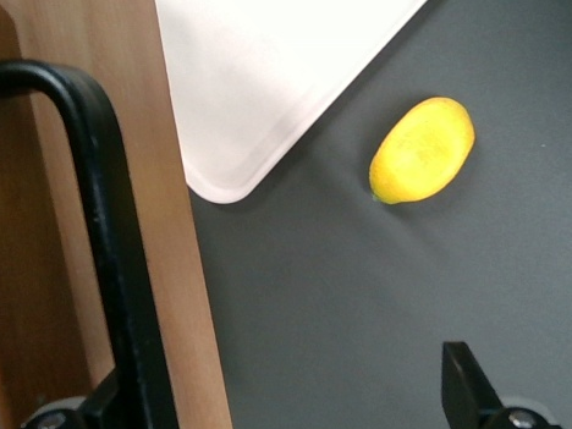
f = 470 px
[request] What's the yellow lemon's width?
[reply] For the yellow lemon, the width is 2.2 inches.
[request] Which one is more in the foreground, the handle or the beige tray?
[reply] Looking at the handle and the beige tray, what sits nearer the lens is the handle.
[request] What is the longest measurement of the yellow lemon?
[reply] Taking its longest dimension, the yellow lemon measures about 3.5 inches.
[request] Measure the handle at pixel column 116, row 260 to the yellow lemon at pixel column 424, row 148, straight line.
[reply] The distance separating the handle and the yellow lemon is roughly 9.7 inches.
